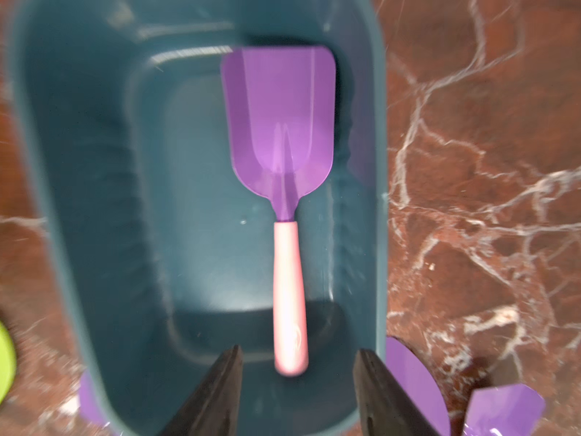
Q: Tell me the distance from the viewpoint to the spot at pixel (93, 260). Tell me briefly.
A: The depth is 14.3 centimetres.
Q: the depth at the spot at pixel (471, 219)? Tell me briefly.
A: About 19.7 centimetres from the camera.
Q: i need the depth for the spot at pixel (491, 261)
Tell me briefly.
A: 20.5 centimetres from the camera.
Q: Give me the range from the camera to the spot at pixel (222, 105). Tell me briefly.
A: The camera is 17.0 centimetres from the spot at pixel (222, 105).
